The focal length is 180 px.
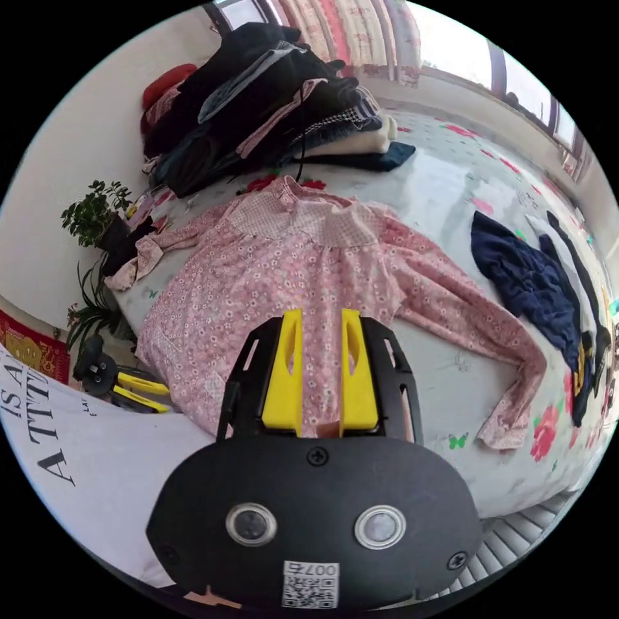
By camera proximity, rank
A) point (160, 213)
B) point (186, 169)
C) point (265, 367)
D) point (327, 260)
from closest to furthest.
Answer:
point (265, 367) → point (327, 260) → point (186, 169) → point (160, 213)

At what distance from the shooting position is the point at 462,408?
0.605ft

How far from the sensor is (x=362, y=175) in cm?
40.3

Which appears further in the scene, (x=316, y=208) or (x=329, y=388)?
(x=316, y=208)

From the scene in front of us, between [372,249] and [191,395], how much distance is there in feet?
1.324

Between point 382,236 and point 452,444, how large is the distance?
1.158ft

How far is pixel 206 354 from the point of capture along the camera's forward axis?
28.2 cm

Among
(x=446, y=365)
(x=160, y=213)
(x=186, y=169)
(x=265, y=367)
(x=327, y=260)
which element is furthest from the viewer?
(x=160, y=213)

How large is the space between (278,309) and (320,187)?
0.346 metres

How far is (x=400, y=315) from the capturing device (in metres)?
0.244

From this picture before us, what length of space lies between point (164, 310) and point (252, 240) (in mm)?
269

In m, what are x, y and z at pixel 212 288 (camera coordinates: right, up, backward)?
(-0.202, 0.044, -0.346)

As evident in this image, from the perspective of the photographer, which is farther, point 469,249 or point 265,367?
point 469,249

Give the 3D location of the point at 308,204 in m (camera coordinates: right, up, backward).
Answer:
(-0.003, 0.231, -0.367)

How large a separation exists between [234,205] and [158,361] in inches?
16.66

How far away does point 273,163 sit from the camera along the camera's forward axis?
18.56 inches

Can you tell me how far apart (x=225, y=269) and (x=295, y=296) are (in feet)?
0.579

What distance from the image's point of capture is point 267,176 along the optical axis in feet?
1.596

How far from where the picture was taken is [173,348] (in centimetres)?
30.3

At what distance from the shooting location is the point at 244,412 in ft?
0.196

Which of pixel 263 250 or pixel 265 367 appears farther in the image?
pixel 263 250

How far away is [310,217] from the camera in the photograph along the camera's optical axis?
0.346 m

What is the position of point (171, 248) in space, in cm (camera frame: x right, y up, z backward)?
(-42.0, 18.9, -44.6)
